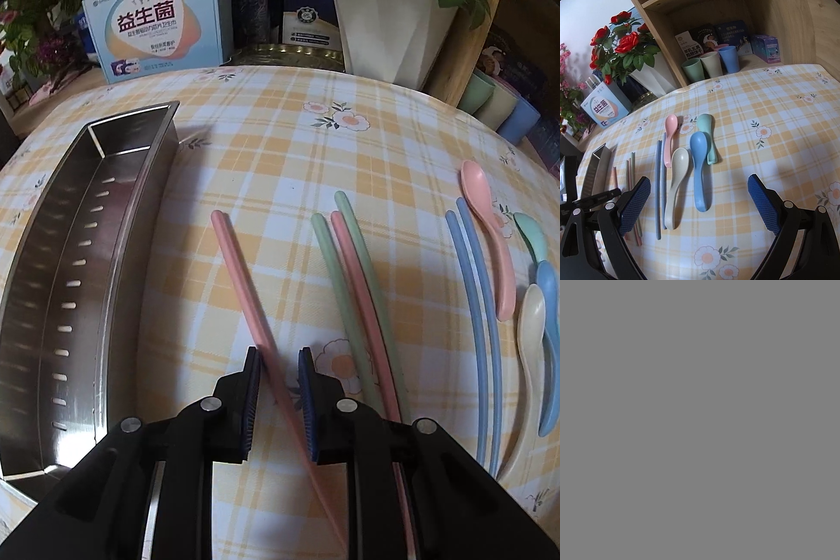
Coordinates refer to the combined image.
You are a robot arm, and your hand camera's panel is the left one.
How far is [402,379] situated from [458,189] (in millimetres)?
184

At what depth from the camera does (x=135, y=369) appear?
4.91 inches

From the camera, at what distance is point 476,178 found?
18.1 cm

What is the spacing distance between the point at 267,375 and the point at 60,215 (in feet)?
0.62

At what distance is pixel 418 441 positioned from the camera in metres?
0.06

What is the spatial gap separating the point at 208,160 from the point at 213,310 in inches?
4.96

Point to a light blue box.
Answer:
(159,34)

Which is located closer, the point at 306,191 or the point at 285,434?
the point at 285,434

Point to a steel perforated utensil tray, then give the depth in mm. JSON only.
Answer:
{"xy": [64, 293], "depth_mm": 139}

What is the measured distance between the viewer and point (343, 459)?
0.06 metres

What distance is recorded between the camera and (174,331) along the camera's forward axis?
0.445ft

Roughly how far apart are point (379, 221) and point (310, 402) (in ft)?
0.44

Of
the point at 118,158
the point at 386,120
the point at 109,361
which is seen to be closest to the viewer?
the point at 109,361

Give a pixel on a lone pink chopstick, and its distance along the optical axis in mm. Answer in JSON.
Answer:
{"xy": [243, 283], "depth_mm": 149}

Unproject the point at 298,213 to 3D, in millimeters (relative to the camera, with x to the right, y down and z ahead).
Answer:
(13, -44, 171)

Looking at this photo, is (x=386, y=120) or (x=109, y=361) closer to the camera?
(x=109, y=361)

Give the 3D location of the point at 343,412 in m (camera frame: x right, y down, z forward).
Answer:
(0.020, 0.041, 0.073)

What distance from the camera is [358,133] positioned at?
21.7 cm

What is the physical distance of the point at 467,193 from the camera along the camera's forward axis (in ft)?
0.59

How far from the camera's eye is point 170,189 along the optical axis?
17.8 centimetres
